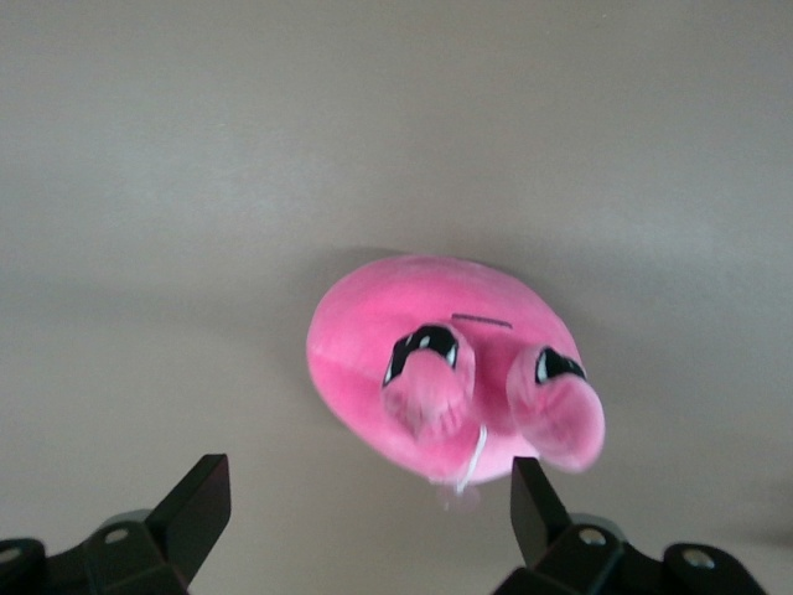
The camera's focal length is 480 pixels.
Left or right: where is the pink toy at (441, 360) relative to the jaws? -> right
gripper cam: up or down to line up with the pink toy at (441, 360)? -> up
